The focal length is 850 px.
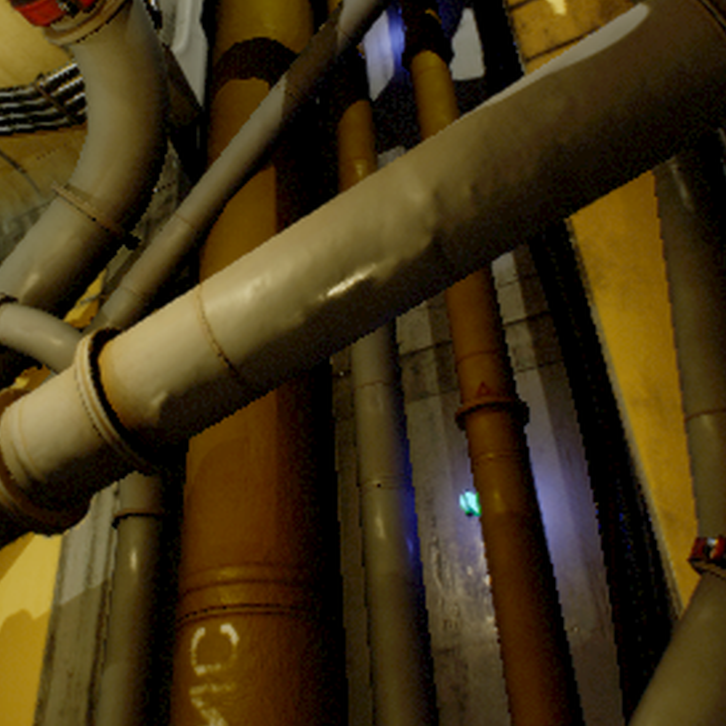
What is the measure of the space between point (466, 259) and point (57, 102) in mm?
3567

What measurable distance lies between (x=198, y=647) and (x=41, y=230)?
255 cm

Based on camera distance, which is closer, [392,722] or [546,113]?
[546,113]

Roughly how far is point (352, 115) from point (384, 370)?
5.94 feet

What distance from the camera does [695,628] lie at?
279cm

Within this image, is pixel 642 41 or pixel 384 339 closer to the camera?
pixel 642 41

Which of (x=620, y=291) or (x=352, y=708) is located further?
(x=352, y=708)

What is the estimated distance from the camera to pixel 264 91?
17.3 feet

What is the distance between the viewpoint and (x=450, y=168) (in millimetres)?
2888

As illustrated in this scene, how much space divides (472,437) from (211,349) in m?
1.33

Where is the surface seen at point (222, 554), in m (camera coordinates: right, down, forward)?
(-0.64, 0.80, 3.84)

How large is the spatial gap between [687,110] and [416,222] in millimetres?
925

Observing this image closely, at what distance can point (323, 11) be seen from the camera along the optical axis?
631cm

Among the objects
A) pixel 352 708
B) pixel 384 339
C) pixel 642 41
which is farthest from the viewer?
pixel 384 339

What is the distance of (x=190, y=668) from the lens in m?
3.69

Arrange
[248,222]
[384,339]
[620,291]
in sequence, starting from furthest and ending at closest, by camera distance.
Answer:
[248,222]
[384,339]
[620,291]

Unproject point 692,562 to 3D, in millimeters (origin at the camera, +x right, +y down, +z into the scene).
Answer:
(990, 577, 2904)

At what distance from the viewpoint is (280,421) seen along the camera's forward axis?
4.15 meters

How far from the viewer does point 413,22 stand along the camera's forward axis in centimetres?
526

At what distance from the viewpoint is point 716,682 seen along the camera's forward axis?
2.72m

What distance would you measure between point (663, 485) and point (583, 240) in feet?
3.80

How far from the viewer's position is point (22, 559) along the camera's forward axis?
4757 millimetres

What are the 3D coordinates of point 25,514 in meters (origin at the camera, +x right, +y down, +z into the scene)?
(-1.33, 0.57, 3.33)
